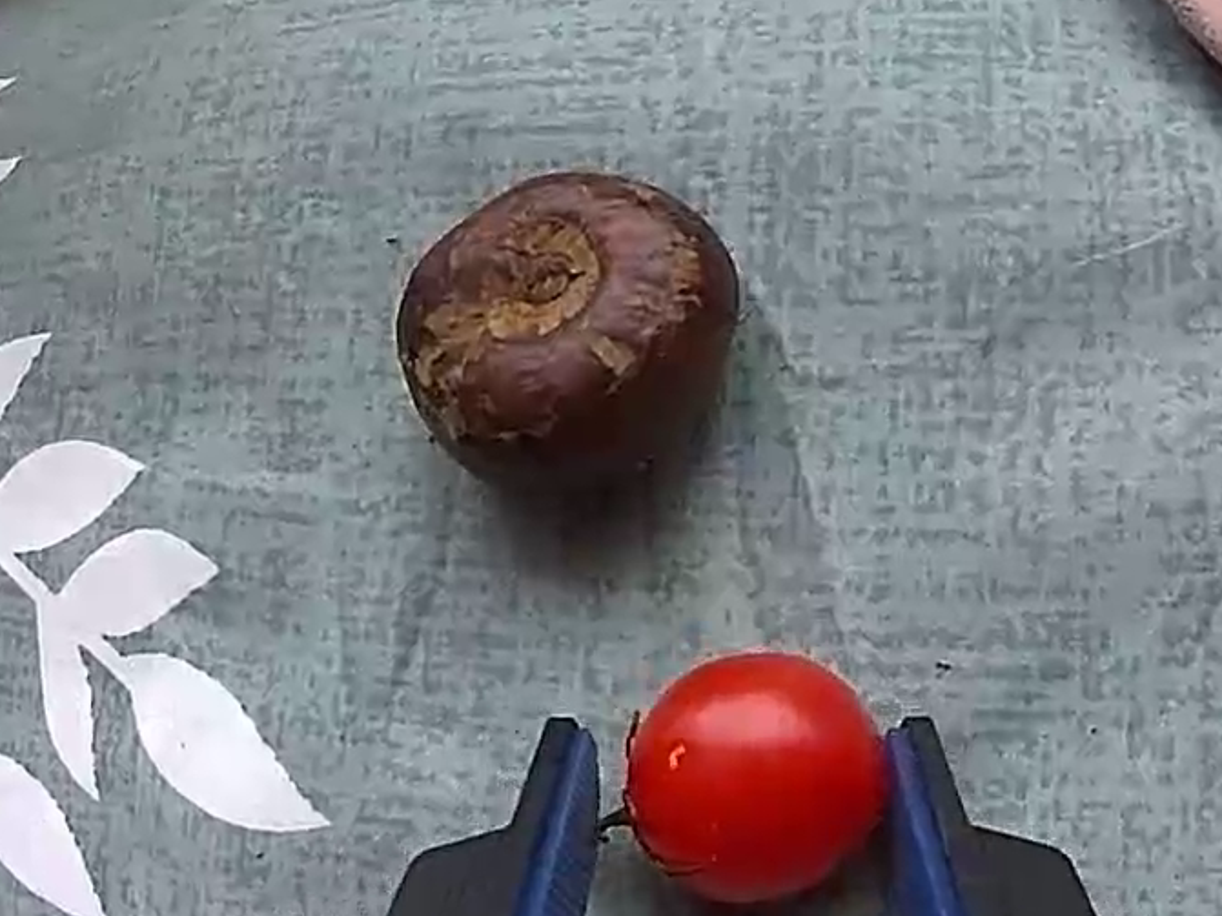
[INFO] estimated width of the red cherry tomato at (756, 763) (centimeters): 2.7
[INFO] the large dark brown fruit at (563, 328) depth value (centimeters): 12.7
